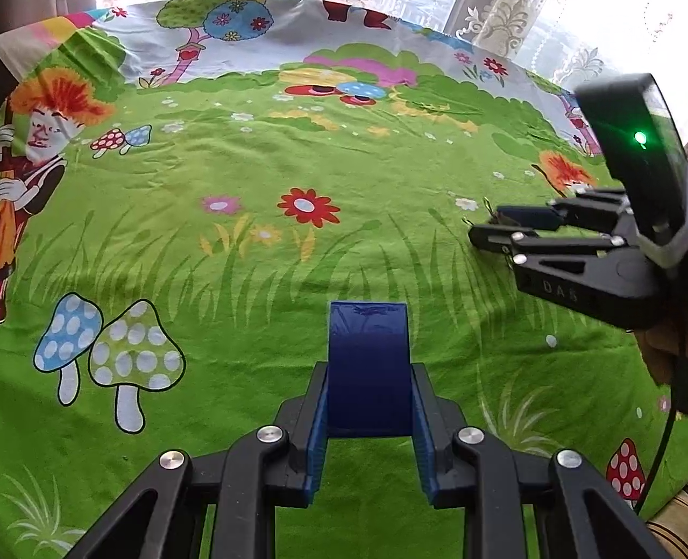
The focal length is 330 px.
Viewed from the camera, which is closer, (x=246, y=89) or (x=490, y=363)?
(x=490, y=363)

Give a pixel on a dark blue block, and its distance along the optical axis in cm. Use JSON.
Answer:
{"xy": [367, 360], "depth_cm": 10.9}

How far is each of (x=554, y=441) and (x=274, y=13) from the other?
0.564 meters

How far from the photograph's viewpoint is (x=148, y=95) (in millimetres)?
267

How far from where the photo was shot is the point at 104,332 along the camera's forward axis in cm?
14.4

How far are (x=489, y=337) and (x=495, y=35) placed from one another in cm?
50.3

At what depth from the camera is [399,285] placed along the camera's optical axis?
0.195 m

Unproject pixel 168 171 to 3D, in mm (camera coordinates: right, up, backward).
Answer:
(-131, 79, -212)

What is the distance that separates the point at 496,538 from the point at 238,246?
0.183m

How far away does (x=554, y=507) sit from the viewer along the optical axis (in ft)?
0.169

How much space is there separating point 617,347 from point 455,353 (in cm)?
16.8

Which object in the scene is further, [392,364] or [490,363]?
[490,363]

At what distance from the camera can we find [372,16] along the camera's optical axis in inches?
14.75

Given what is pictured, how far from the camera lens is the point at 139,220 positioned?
0.185m

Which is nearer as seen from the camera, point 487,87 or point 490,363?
point 490,363

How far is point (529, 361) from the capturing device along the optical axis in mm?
182

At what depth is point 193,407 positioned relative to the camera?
0.448 ft

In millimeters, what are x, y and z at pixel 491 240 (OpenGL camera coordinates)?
(93, 25, -196)

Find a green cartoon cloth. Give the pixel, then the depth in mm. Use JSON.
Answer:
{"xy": [266, 247], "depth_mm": 192}
